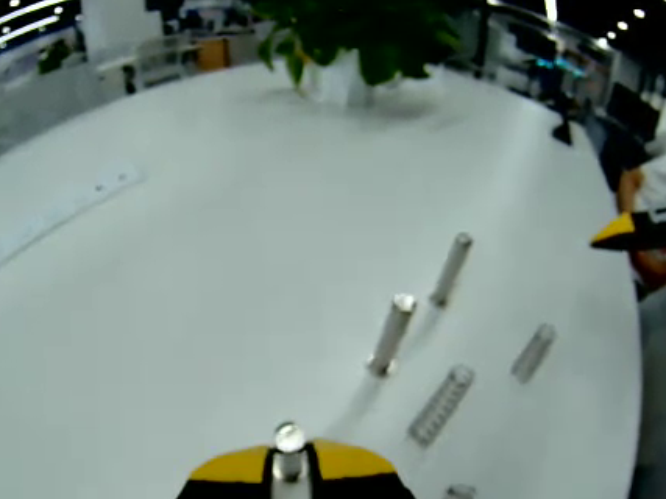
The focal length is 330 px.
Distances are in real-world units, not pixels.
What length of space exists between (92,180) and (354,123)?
0.41 m

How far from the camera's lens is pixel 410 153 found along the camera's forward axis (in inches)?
17.76

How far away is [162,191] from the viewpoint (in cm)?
32.7

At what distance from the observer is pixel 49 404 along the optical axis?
0.434ft

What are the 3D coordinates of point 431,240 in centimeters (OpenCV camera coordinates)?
(8.9, -0.9, 29.2)

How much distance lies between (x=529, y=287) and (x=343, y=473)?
0.25m

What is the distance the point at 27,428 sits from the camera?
0.12 m

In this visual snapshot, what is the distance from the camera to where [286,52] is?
0.56m

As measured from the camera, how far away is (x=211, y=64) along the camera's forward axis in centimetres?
329.6

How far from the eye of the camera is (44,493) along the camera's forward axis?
89 mm

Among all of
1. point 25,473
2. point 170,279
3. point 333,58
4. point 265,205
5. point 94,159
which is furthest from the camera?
point 333,58

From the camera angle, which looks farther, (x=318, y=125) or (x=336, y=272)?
(x=318, y=125)

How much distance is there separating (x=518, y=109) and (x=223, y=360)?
123.2cm

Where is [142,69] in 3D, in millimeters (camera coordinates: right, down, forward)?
(-1500, -1590, 2158)

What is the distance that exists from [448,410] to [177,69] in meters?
3.21

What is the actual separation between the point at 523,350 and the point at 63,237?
1.399 ft

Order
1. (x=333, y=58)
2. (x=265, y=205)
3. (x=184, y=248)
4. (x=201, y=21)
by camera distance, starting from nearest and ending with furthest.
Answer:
(x=184, y=248), (x=265, y=205), (x=333, y=58), (x=201, y=21)

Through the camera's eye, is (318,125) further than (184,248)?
Yes

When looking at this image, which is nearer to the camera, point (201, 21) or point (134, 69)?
point (134, 69)

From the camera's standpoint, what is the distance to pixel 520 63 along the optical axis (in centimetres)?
369.8

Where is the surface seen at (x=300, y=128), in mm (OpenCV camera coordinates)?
(-46, -189, 490)

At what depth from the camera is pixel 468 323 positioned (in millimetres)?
222

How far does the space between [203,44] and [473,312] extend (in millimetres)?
4083
